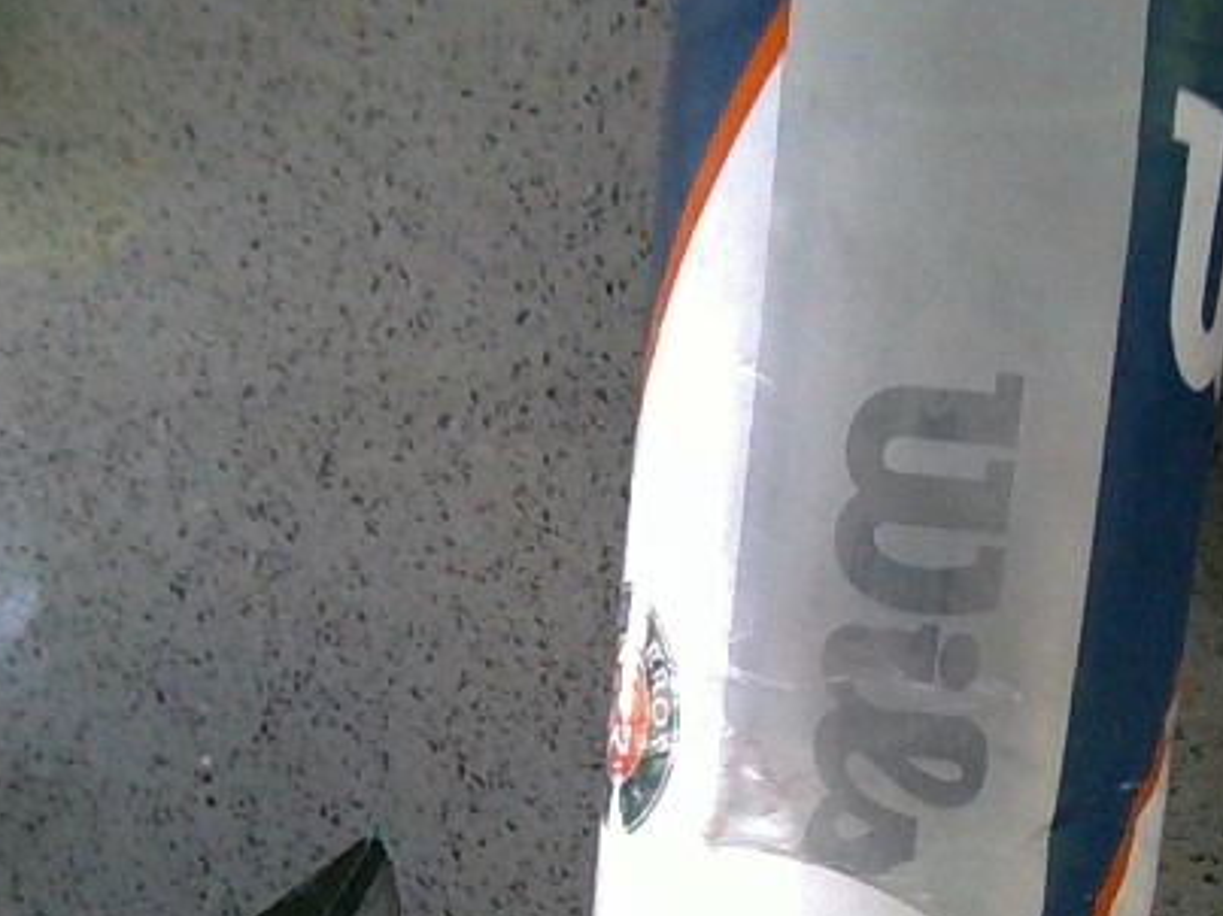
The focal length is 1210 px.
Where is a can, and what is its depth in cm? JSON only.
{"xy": [911, 629], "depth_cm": 11.9}
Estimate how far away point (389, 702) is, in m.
0.238
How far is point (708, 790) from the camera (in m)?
0.127
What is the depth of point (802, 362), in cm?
12.0
